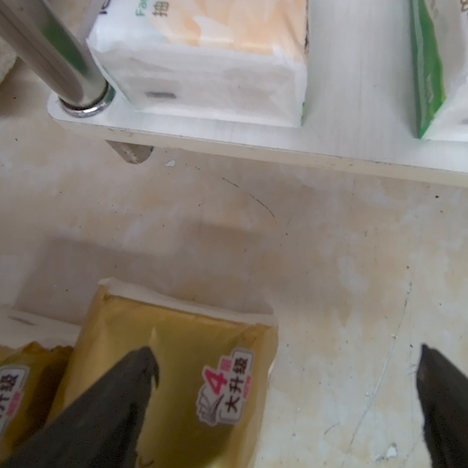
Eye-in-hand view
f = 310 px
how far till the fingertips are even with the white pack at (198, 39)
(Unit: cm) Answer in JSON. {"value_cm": 6.9}
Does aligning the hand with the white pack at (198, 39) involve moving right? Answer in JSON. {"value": false}
